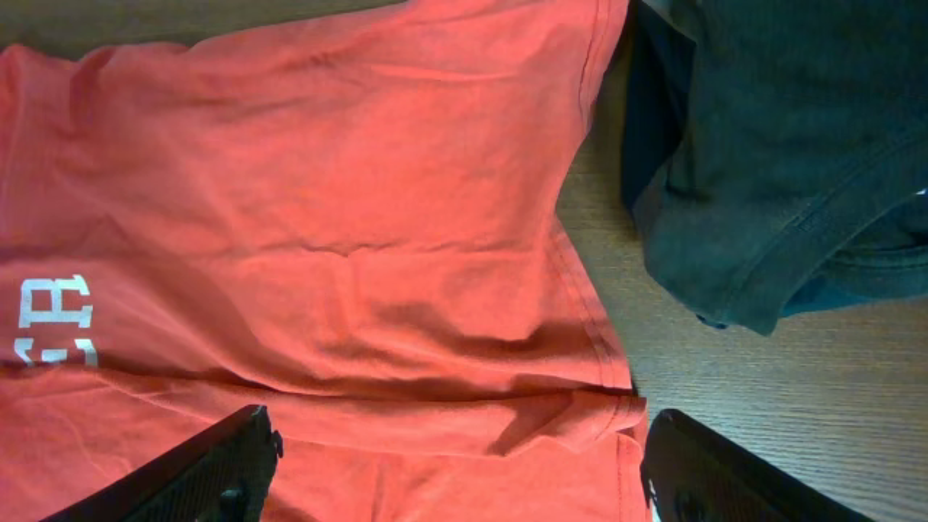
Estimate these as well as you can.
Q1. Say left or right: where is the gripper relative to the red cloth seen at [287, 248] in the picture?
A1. Right.

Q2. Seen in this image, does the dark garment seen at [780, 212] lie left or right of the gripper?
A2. Right.

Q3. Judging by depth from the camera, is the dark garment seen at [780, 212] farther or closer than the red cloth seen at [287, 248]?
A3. Closer.

